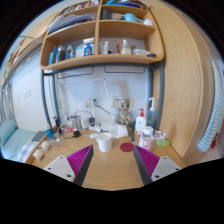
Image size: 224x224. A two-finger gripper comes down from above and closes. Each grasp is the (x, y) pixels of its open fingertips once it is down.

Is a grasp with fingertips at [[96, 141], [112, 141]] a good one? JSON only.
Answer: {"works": true}

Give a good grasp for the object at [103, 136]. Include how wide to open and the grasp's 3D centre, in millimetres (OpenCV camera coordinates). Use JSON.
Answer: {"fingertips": [[96, 141], [112, 140]], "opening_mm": 90, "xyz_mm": [-43, 161, 464]}

